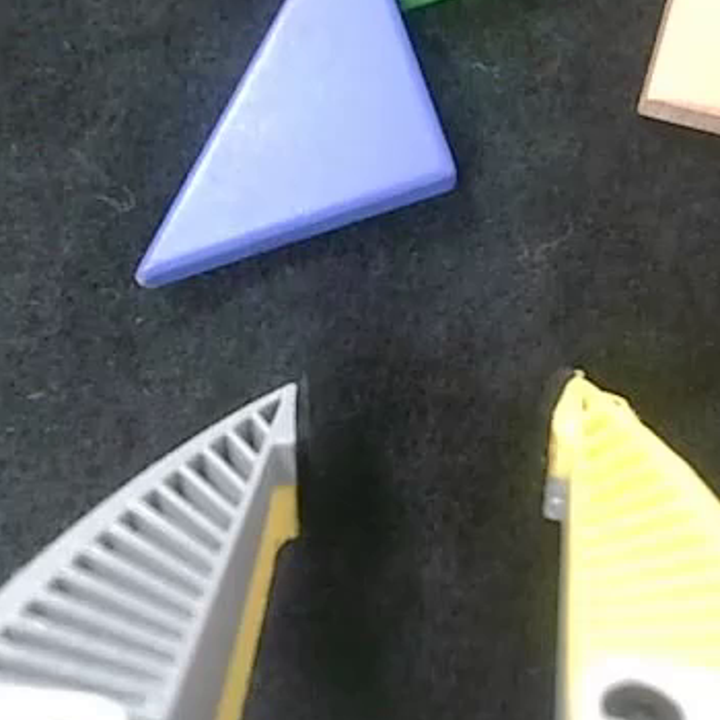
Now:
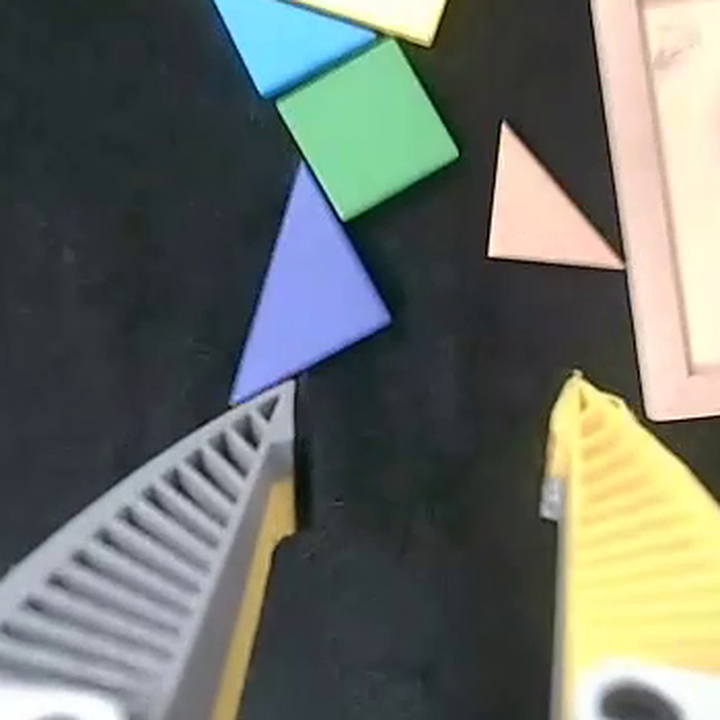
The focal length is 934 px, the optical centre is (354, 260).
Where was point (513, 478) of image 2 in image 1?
hidden
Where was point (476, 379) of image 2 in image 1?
[582, 323]
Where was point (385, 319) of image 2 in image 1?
[447, 177]
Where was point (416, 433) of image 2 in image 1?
[459, 400]
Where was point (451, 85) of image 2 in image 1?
out of view
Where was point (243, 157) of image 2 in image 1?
out of view
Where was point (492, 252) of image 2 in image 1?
[648, 103]
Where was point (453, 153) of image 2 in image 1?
out of view
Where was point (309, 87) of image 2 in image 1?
out of view
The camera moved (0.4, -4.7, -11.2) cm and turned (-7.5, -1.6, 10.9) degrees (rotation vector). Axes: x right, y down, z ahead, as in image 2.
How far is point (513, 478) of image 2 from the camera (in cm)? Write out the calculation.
Same point in image 1: hidden, so can't triangulate
Depth by eye ≈ 24.8 cm
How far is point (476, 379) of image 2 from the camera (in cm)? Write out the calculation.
Same point in image 1: (582, 323)
Lens distortion: small
Corrected for the turn = (582, 323) rotated by (7.5, 1.6, -10.9) degrees = (607, 154)
Disparity in y = 154 - 379 = -225 px
Pixels from centre = 154 - 260 = -106 px
Depth = (focal length × move down - pixels from centre × move ahead) / disparity = (934 × (-4.7) - (-106) × (-11.2)) / (-225) = (-4389.8 - 1187.2) / (-225) = -5577 / (-225) = 24.8 cm
